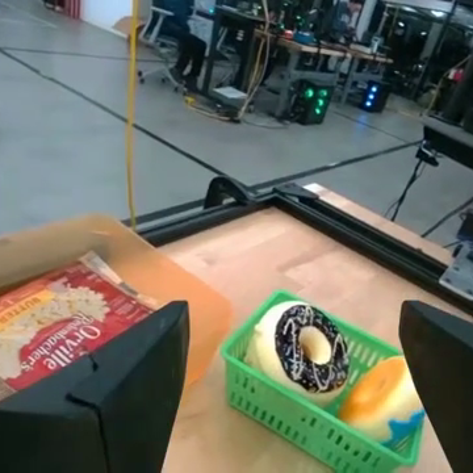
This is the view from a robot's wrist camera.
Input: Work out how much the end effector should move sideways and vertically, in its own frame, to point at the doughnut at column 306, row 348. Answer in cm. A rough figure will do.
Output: The sideways and vertical offset from the gripper's axis to the doughnut at column 306, row 348 is 3 centimeters to the right and 13 centimeters down.
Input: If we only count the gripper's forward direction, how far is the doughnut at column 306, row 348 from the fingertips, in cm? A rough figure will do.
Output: Something like 18 centimeters.
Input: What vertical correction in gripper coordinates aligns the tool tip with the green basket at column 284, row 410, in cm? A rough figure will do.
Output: In the tool frame, the vertical correction needed to align with the green basket at column 284, row 410 is 17 centimeters down.
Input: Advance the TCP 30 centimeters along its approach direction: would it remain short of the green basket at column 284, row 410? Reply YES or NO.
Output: NO
